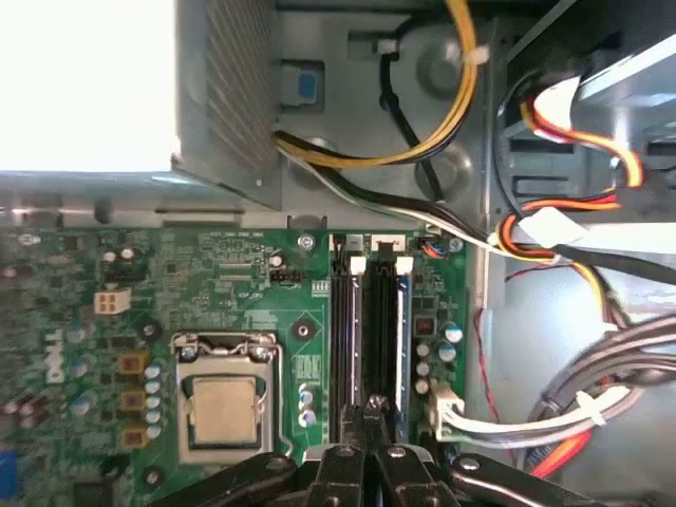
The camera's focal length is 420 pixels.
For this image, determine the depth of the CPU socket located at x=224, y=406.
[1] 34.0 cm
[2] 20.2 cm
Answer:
2
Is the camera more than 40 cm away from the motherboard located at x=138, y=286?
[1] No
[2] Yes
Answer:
1
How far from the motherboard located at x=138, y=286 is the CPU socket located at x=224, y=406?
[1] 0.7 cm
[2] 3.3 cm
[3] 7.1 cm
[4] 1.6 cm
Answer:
3
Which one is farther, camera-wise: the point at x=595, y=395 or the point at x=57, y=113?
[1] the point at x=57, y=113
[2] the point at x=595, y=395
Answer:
2
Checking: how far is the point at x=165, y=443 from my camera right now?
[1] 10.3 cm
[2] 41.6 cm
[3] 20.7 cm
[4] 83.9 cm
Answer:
3
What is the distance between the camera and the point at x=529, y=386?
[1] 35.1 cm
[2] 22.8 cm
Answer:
2
